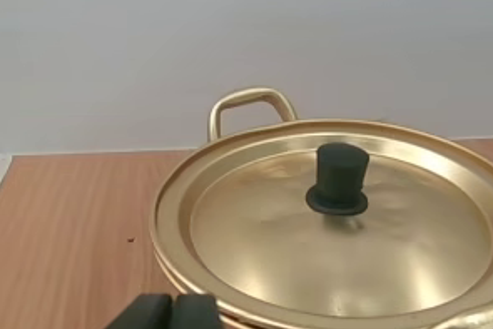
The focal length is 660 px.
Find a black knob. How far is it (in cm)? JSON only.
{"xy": [336, 181], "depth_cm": 27.6}
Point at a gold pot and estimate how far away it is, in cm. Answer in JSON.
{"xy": [353, 264], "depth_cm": 25.5}
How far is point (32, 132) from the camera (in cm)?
48.6
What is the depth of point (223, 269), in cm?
26.4
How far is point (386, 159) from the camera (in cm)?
33.8
